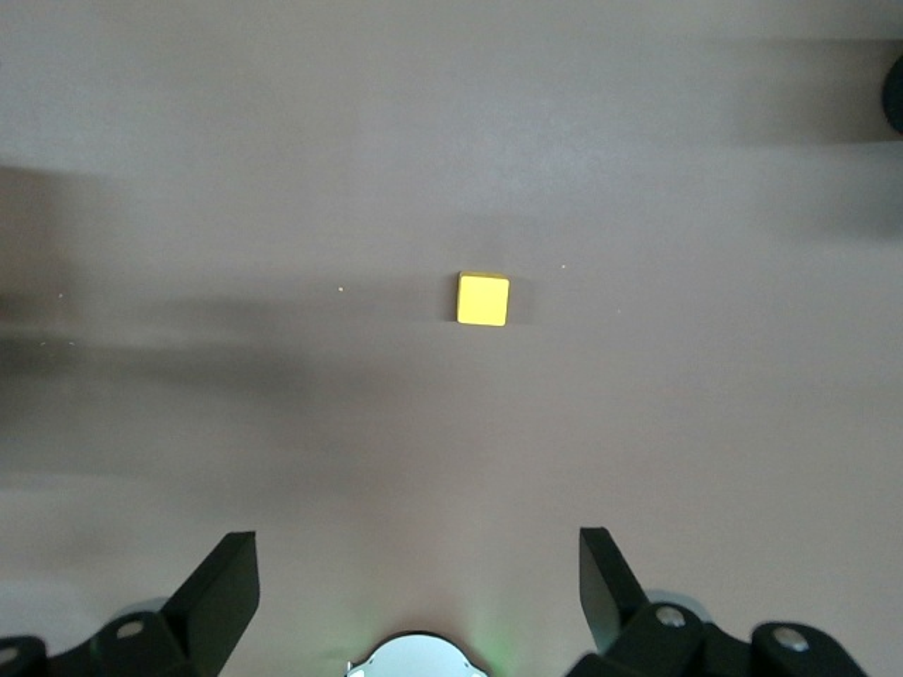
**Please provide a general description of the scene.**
A small yellow block rests near the middle of a plain grey surface, with soft shadows across parts of it. Two black gripper fingers extend into view from the bottom corners, and a pale rounded object is partly visible between them. A dark object is also partly visible at the right edge.

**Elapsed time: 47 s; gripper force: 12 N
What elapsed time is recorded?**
47 seconds

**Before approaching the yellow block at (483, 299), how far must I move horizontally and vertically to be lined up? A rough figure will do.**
0.04 metres to the right / 0.05 metres up

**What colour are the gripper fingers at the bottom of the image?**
The gripper fingers are black.

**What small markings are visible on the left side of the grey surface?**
A few tiny pale specks are visible there.

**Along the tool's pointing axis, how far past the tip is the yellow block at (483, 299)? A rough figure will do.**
0.41 metres

